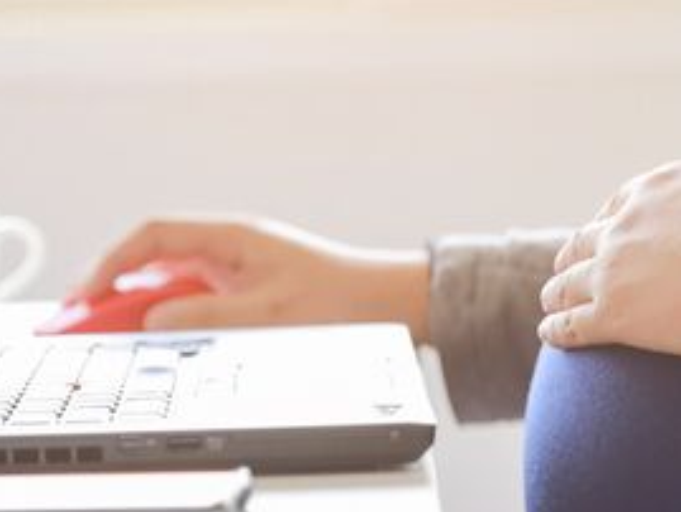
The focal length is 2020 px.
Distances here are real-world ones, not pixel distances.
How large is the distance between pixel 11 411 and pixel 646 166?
98 cm

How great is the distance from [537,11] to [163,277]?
663 mm

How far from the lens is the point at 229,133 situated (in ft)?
5.58

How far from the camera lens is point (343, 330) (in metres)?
1.05

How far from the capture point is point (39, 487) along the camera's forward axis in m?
0.73

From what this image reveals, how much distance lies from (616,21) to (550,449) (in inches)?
35.0

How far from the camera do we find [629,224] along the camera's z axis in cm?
87

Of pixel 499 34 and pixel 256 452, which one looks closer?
pixel 256 452

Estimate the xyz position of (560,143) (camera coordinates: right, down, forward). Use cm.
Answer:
(19, -10, 171)

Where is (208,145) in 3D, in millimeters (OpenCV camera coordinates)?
(-110, -92, 1700)

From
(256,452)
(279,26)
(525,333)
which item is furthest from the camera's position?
(279,26)

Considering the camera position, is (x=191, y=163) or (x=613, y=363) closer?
(x=613, y=363)

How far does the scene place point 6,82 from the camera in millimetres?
1683

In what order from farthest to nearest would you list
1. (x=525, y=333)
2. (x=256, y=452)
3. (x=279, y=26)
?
1. (x=279, y=26)
2. (x=525, y=333)
3. (x=256, y=452)

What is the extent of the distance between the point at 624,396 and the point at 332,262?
0.38 m

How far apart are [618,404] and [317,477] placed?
0.14 m

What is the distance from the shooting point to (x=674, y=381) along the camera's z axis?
817 mm

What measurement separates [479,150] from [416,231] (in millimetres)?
87

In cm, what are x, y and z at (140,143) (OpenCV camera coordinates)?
(-17, -9, 170)

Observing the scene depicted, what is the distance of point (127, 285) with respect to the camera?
1.17 metres

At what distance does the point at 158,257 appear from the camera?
1.20 meters

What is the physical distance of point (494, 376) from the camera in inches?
45.7

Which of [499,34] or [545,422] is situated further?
[499,34]
